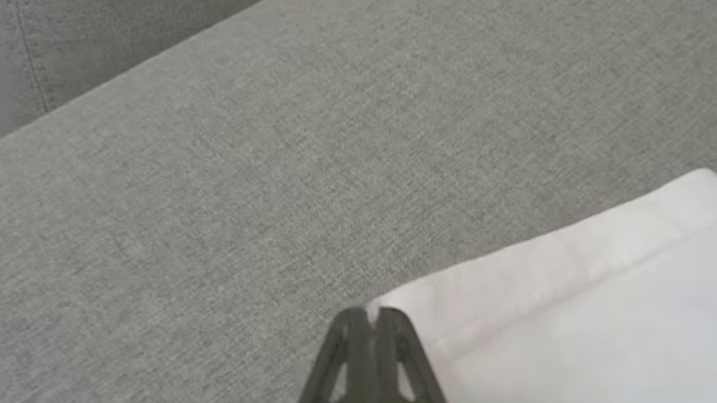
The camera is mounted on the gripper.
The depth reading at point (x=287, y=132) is 0.192m.
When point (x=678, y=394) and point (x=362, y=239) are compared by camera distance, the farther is point (x=362, y=239).
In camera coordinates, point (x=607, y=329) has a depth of 0.146m.
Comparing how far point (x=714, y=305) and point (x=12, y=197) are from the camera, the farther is point (x=12, y=197).
